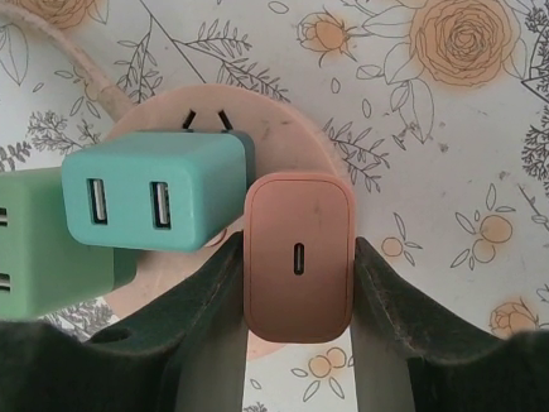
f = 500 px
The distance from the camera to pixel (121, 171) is 12.8 centimeters.
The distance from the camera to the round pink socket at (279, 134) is 16.9 centimeters.
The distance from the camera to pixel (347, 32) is 19.7 centimeters.
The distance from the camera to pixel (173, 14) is 20.6 centimeters.
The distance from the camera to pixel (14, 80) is 21.9 centimeters.
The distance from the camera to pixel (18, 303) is 13.8 centimeters.
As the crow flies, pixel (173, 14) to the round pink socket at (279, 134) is 8.0 centimeters.
